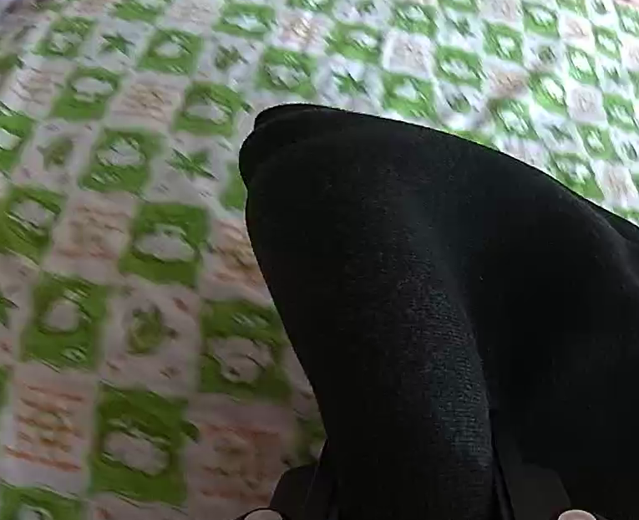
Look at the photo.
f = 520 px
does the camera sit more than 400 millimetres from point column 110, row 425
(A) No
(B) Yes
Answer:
(A) No
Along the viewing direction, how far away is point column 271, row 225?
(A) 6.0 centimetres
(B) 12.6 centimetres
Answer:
(B) 12.6 centimetres
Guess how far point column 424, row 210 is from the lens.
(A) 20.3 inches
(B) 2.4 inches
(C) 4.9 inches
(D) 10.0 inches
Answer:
(C) 4.9 inches
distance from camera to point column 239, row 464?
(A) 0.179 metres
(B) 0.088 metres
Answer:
(A) 0.179 metres
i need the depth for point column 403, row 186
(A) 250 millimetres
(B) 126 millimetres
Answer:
(B) 126 millimetres
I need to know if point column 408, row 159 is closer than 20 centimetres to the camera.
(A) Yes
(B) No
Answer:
(A) Yes
